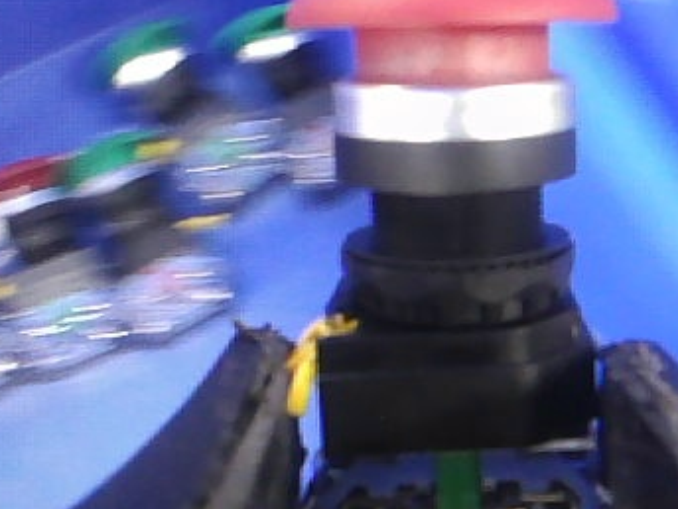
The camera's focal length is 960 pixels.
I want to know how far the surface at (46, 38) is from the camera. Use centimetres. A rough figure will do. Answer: Depth: 40 cm.
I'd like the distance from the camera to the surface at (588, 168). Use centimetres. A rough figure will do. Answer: Roughly 25 cm from the viewpoint.
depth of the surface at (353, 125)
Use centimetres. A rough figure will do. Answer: Its depth is about 11 cm.
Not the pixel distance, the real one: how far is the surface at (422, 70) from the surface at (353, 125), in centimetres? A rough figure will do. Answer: Somewhere around 1 cm.
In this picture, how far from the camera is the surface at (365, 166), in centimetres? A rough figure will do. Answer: Somewhere near 11 cm.
